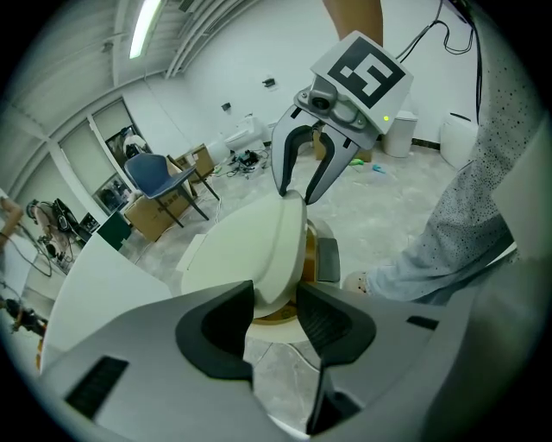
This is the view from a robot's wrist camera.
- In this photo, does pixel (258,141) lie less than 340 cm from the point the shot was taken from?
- yes
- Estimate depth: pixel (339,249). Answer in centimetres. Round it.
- 59 cm
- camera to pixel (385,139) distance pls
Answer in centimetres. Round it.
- 104 cm
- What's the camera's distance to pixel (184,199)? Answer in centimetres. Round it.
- 144 cm
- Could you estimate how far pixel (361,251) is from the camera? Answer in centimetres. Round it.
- 54 cm
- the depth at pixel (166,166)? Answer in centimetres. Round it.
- 109 cm
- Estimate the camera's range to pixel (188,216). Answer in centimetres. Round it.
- 131 cm
